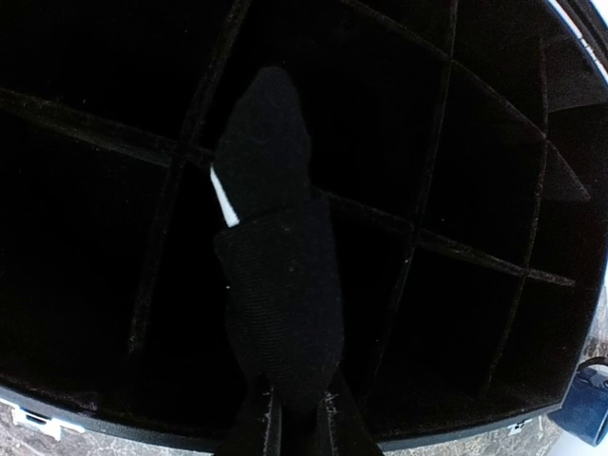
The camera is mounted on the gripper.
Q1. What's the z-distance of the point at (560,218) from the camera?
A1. About 17.5 centimeters

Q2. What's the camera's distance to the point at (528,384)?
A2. About 15.7 centimeters

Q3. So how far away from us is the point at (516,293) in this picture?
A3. About 14.7 centimeters

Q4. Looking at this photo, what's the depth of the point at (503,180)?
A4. About 15.5 centimeters

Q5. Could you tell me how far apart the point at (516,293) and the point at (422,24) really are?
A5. About 14.5 centimeters

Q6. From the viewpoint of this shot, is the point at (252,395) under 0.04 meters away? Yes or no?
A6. No

